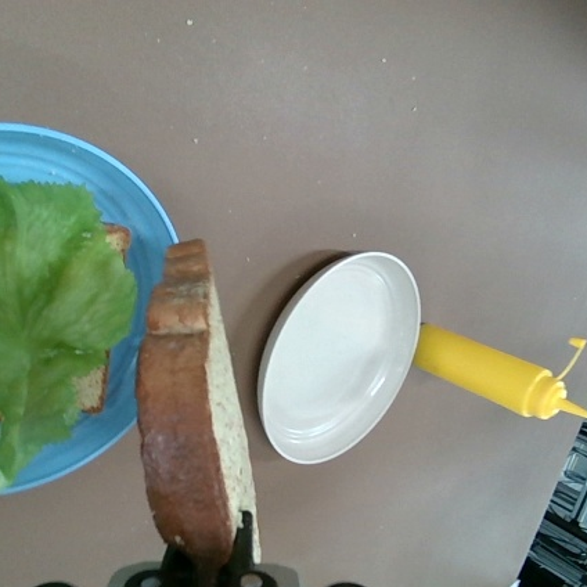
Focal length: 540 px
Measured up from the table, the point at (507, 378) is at 5 inches.
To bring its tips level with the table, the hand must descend 8 inches.
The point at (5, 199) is 1 inch above the table.
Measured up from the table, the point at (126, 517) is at 0 inches.
